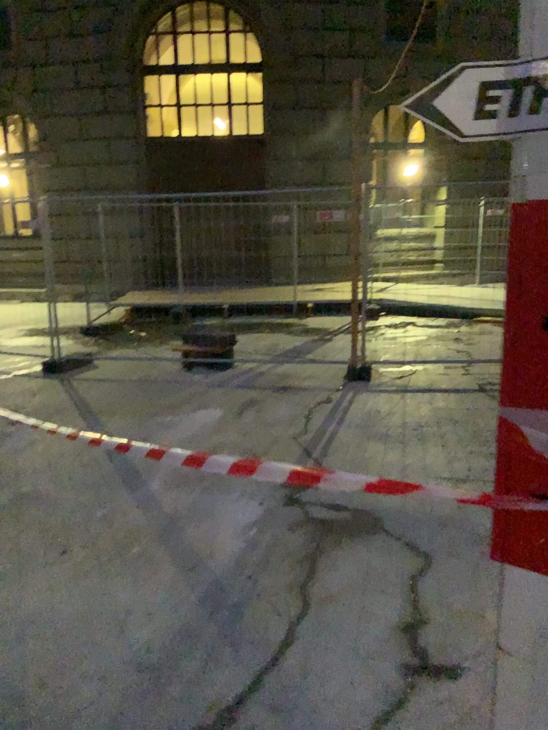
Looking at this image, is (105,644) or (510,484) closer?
(510,484)

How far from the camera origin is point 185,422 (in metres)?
4.90

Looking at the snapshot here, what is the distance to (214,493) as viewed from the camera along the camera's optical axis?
367cm

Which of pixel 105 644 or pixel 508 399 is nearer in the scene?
pixel 508 399

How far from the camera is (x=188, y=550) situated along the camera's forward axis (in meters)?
2.96

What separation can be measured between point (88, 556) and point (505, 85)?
2.79 m

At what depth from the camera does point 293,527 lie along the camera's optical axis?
10.4ft

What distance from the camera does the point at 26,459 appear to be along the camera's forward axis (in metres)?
4.30

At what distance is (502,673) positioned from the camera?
0.90m

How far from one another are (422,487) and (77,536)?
1964mm

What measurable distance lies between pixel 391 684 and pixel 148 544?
1424 millimetres

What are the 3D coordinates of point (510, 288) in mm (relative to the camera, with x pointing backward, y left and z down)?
(-799, -313, -91)

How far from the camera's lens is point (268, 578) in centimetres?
269

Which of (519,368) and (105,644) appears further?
(105,644)

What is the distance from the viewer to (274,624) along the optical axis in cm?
237

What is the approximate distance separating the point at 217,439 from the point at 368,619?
2.36 meters

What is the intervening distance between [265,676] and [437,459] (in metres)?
2.38

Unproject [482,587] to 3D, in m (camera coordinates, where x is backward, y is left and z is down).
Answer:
(-2.47, -0.85, 0.94)

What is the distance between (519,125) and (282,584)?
231cm

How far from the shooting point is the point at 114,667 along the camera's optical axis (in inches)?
84.3

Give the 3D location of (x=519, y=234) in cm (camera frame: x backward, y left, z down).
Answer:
(-75, -31, -15)
